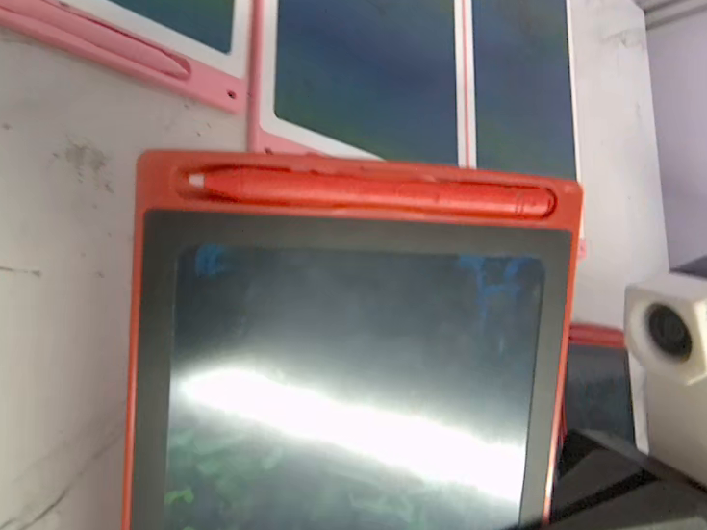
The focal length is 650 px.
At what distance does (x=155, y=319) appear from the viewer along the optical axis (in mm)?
168

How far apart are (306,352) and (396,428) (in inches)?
1.48

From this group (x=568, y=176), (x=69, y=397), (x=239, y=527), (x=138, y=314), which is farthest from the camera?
(x=568, y=176)

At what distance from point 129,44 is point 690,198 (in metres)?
0.767

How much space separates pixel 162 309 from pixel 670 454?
0.717 ft

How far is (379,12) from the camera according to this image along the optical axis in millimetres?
396

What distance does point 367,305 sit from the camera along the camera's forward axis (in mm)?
188

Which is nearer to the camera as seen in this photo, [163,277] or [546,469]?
[163,277]

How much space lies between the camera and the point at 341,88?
0.362 metres

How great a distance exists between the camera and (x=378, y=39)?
0.393 m

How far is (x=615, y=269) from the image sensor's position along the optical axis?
2.117 ft

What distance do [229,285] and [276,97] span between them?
17.3 centimetres

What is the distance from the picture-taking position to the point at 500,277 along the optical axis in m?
0.201

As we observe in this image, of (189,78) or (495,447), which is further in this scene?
(189,78)

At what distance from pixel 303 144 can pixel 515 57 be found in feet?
0.868

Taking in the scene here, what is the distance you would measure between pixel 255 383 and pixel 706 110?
82.3 cm

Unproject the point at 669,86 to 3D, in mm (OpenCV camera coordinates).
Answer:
(403, -218, 859)

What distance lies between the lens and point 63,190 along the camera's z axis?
0.239 metres

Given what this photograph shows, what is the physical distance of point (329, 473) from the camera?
194 millimetres

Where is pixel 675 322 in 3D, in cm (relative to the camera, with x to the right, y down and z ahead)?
(11.7, 1.9, 25.1)

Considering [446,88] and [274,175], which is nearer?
[274,175]

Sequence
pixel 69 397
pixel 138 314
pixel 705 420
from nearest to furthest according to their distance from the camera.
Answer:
pixel 138 314
pixel 69 397
pixel 705 420

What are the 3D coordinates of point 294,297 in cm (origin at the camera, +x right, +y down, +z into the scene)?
(-1.7, 0.8, 18.0)
